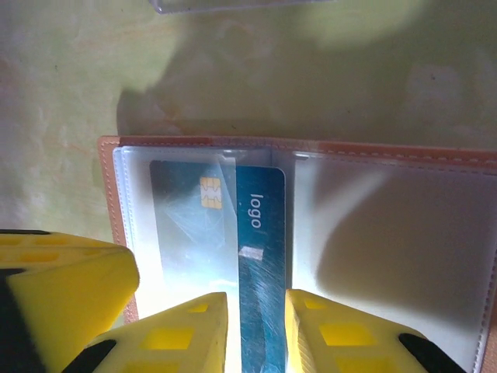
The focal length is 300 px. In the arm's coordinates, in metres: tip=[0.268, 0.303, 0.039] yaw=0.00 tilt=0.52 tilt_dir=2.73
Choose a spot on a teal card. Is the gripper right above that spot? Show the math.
Teal card: at (187, 234)
Where the gripper would land: (271, 287)
Offset right in the picture ≈ -0.034 m
Offset up in the picture ≈ 0.014 m
Picture right, in the arm's axes = (cos(yaw), sin(yaw)) = (cos(0.00), sin(0.00)) = (1.000, 0.000)
Picture up, in the arm's axes = (-sin(yaw), cos(yaw)) = (0.000, 1.000)
Move = offset right × picture right + offset up × picture up = -0.034 × (1.000, 0.000) + 0.014 × (0.000, 1.000) = (-0.034, 0.014) m
New position = tip + move = (0.268, 0.303) + (-0.034, 0.014) = (0.234, 0.317) m
Distance to move = √((-0.034)² + 0.014²) = 0.037 m
Lined up (within 0.02 m)? 0.037 ≥ 0.02, so no
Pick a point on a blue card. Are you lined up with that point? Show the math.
Blue card: at (263, 225)
Where the gripper would land: (271, 287)
Offset right in the picture ≈ -0.002 m
Offset up in the picture ≈ 0.022 m
Picture right, in the arm's axes = (cos(yaw), sin(yaw)) = (cos(0.00), sin(0.00)) = (1.000, 0.000)
Picture up, in the arm's axes = (-sin(yaw), cos(yaw)) = (0.000, 1.000)
Move = offset right × picture right + offset up × picture up = -0.002 × (1.000, 0.000) + 0.022 × (0.000, 1.000) = (-0.002, 0.022) m
New position = tip + move = (0.268, 0.303) + (-0.002, 0.022) = (0.266, 0.325) m
Distance to move = √((-0.002)² + 0.022²) = 0.022 m
Lined up (within 0.02 m)? 0.022 ≥ 0.02, so no
